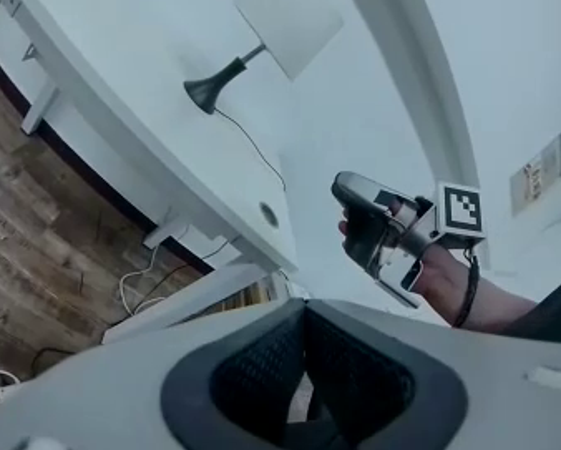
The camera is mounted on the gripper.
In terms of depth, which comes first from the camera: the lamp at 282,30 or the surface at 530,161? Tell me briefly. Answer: The lamp at 282,30, by the look of it.
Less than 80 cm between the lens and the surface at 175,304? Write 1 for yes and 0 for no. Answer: 1
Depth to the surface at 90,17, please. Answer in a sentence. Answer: It's about 26.2 cm away.
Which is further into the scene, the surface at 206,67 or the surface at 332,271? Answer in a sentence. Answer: The farther one is the surface at 332,271.
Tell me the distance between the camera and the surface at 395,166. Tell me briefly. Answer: About 104.5 cm.
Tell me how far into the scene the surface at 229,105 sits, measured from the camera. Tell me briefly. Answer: Looks like 74.4 cm.
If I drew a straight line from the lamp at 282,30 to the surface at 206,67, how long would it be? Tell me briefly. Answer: Roughly 43.8 cm.
